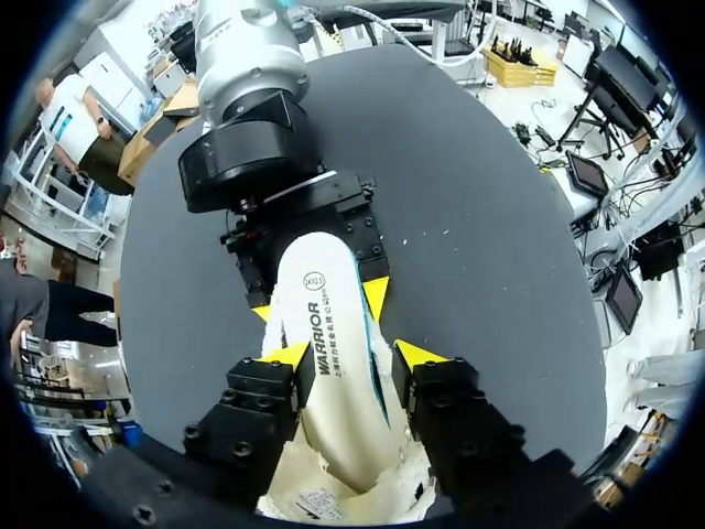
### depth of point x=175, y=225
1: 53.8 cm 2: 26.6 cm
2

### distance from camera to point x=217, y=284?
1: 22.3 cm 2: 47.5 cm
1

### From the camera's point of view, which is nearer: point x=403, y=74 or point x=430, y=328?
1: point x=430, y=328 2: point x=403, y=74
1

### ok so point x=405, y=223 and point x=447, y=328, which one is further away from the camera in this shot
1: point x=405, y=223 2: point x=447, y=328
1

